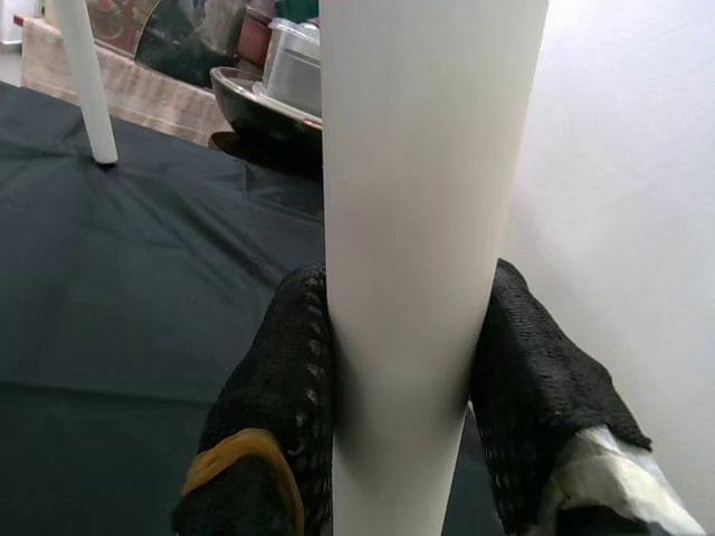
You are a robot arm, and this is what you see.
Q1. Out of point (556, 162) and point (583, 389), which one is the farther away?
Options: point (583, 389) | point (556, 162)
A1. point (556, 162)

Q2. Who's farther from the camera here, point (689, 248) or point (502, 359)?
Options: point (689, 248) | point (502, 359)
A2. point (689, 248)

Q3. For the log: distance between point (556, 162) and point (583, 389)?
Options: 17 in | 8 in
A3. 17 in

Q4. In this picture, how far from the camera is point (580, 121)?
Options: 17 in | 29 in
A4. 17 in

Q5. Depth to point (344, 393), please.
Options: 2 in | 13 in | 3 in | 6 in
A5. 3 in

